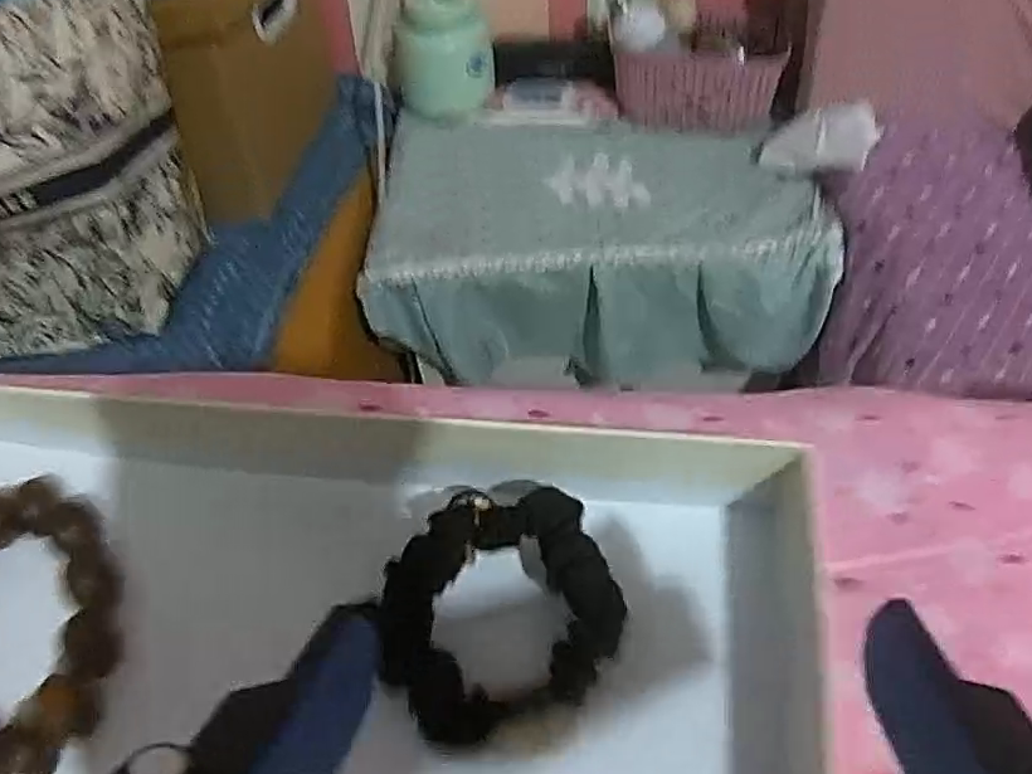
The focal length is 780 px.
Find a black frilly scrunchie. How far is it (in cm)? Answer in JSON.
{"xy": [456, 717], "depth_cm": 17.1}
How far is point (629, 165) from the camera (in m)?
0.792
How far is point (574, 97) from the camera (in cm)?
85.7
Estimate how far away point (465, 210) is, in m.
0.742
